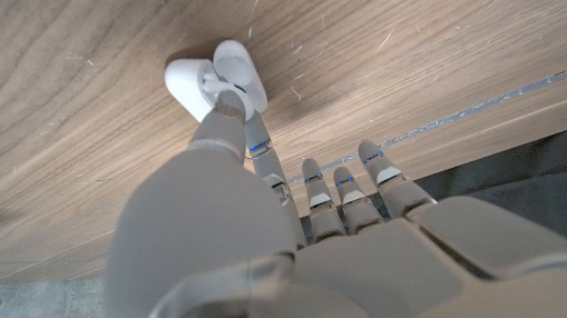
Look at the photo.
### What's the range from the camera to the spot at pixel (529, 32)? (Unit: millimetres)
That's 209 millimetres.

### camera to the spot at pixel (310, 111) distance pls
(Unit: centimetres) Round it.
23 centimetres from the camera.

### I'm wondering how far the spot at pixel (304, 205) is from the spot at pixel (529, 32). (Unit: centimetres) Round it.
I get 38 centimetres.

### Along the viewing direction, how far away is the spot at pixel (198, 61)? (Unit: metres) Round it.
Roughly 0.14 metres.

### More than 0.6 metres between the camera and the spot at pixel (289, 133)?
no

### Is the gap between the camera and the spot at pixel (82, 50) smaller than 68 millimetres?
no

